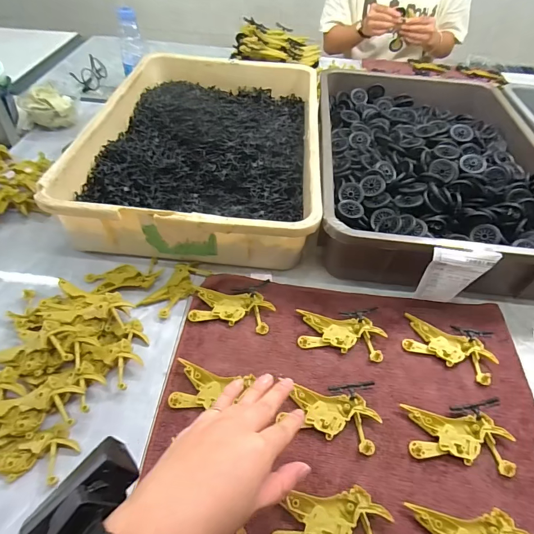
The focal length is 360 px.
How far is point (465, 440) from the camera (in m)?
0.358
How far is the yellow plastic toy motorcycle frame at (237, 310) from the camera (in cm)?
45.0
